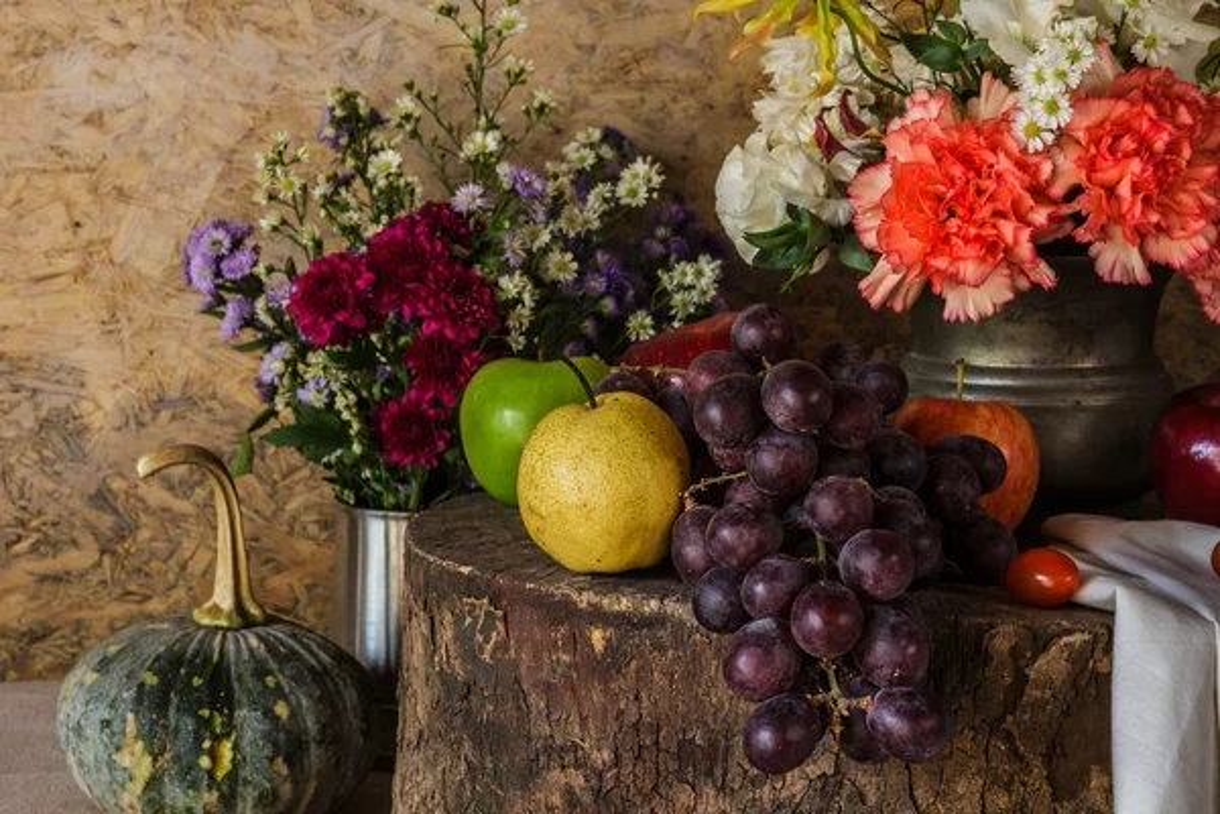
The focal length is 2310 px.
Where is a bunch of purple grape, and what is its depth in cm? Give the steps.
Pixel: (822, 542)
Edge pixels: (777, 310), (855, 758)
Apparent size = √((855 − 777)² + (758 − 310)²) = 455 px
Real size ≈ 17.6 cm
Distance = focal length × real size ÷ apparent size = 2310 × 17.6 ÷ 455 = 89.4 cm
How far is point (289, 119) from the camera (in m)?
1.340
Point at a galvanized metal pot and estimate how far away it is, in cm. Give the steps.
Pixel: (1062, 375)
Edge pixels: (926, 296), (1149, 430)
Apparent size = √((1149 − 926)² + (430 − 296)²) = 260 px
Real size ≈ 12.2 cm
Distance = focal length × real size ÷ apparent size = 2310 × 12.2 ÷ 260 = 108.4 cm
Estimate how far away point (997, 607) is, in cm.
93.5
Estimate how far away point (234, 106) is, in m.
1.337
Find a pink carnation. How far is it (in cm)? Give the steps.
Pixel: (956, 206)
Edge pixels: (948, 318), (987, 76)
Apparent size = √((987 − 948)² + (318 − 76)²) = 245 px
Real size ≈ 10.5 cm
Distance = focal length × real size ÷ apparent size = 2310 × 10.5 ÷ 245 = 99.0 cm
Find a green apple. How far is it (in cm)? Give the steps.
Pixel: (515, 414)
Edge pixels: (470, 469), (580, 357)
Apparent size = √((580 − 470)² + (469 − 357)²) = 157 px
Real size ≈ 7.1 cm
Distance = focal length × real size ÷ apparent size = 2310 × 7.1 ÷ 157 = 104.5 cm
